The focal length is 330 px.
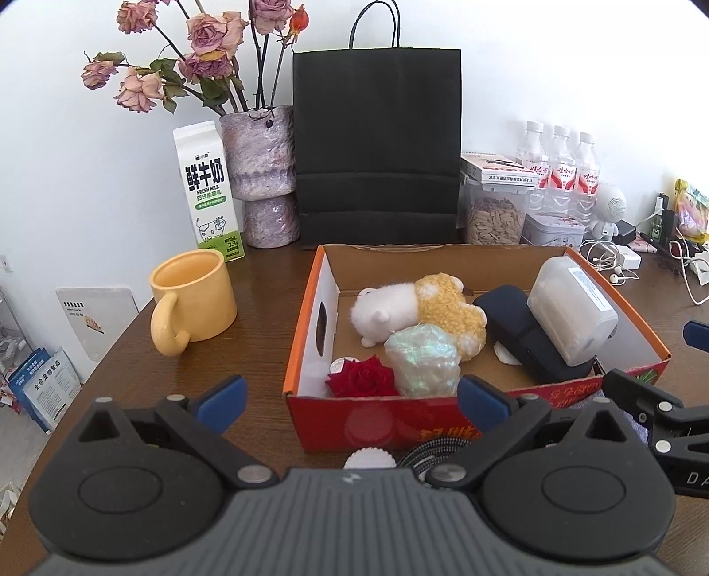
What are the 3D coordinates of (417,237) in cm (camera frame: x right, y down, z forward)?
(10.5, -9.5, 52.5)

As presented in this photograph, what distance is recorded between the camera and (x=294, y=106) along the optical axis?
43.6cm

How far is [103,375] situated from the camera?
0.303m

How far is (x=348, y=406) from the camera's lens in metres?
0.197

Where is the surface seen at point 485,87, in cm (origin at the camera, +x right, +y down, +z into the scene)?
(24.0, -37.5, 47.3)

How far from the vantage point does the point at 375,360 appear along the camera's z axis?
10.92 inches

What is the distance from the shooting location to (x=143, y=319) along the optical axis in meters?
0.394

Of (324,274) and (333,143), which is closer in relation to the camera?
(324,274)

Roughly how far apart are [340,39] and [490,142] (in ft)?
1.076

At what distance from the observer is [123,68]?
468 millimetres

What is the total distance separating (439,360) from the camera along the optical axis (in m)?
0.240

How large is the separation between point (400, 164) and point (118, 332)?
971mm

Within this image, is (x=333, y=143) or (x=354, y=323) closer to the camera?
(x=354, y=323)

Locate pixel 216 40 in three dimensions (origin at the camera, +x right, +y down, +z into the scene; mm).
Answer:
(-171, -322, 296)

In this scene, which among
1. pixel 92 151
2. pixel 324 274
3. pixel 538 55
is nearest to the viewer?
pixel 324 274

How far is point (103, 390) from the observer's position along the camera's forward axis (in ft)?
0.928

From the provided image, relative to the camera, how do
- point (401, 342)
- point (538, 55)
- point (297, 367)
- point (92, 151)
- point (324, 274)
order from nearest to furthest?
1. point (297, 367)
2. point (401, 342)
3. point (324, 274)
4. point (538, 55)
5. point (92, 151)

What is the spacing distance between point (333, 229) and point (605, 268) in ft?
1.606

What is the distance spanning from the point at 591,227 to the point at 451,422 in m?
0.602

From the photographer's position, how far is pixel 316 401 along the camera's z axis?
19.6cm

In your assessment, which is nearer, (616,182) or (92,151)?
(616,182)

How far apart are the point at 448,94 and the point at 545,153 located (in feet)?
0.792

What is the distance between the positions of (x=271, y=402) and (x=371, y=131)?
0.392 metres
